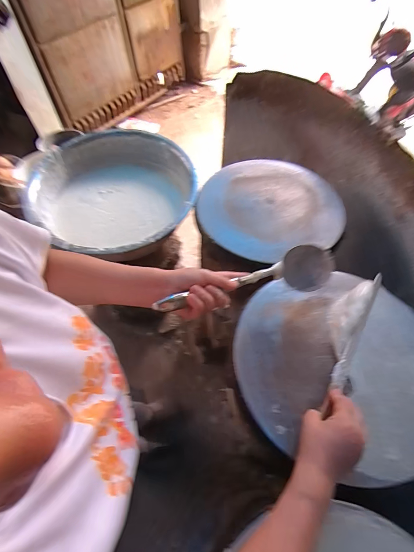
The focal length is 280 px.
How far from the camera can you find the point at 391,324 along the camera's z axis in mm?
555

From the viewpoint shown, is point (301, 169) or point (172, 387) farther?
point (172, 387)

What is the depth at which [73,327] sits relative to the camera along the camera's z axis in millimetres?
320

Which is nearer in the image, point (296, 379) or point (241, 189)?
point (296, 379)

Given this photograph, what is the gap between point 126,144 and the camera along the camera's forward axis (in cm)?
116.5

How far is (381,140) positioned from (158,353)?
4.152 ft

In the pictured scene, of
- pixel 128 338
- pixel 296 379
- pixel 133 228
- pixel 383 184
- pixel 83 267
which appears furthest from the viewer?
pixel 128 338

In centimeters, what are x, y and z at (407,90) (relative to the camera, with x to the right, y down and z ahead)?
(121.5, -112.6, 171.7)

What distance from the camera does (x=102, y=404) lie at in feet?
1.029

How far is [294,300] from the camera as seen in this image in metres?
0.579

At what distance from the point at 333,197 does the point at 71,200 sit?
918mm

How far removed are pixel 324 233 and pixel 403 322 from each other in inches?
10.30

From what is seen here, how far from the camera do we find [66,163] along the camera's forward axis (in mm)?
1151

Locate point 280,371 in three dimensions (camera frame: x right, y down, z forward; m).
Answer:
(0.130, 0.169, 0.502)

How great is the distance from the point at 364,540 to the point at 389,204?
736mm

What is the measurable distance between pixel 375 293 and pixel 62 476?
23.22 inches

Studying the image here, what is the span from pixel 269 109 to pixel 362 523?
3.642ft

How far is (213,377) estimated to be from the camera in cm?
135.7

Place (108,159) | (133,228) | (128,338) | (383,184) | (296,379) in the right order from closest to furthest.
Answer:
(296,379), (383,184), (133,228), (108,159), (128,338)

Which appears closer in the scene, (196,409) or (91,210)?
(91,210)

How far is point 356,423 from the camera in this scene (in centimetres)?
38.5

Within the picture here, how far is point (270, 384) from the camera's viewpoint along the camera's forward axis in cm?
49.2

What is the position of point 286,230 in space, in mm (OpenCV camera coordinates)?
(196, -112, 697)
